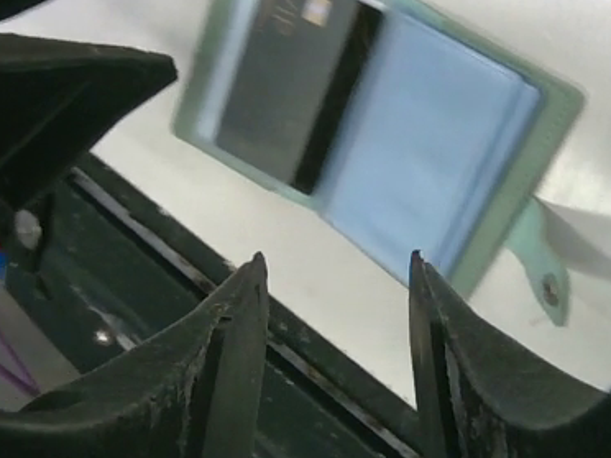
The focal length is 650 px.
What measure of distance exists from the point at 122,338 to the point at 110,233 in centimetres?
6.8

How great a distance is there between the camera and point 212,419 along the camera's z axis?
94 millimetres

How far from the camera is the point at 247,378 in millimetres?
120

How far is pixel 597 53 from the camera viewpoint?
0.200 metres

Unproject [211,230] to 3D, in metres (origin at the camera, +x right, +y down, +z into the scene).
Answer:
(-0.050, 0.000, 0.350)

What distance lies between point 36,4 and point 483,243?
212 mm

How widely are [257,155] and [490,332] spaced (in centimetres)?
20.6

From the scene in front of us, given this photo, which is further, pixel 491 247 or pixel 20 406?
pixel 20 406

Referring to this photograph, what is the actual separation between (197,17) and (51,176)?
4.99 inches

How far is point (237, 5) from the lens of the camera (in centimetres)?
28.3

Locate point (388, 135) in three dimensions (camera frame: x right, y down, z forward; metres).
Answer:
(0.033, -0.037, 0.250)

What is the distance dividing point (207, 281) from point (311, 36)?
162 mm

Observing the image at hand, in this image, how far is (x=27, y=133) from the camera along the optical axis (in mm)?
223

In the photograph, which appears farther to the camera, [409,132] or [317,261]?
[317,261]

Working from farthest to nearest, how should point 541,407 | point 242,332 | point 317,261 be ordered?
point 317,261
point 242,332
point 541,407

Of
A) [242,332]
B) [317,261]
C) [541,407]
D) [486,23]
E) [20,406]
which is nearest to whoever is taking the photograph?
[541,407]

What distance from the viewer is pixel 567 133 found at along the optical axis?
8.35 inches

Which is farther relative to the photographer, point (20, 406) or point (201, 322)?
point (20, 406)

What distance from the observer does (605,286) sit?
0.214 meters

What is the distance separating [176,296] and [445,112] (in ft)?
0.706

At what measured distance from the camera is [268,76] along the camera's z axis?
10.94 inches

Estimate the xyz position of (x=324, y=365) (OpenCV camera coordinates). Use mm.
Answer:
(10, 66, 317)

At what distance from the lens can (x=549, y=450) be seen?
4.4 cm
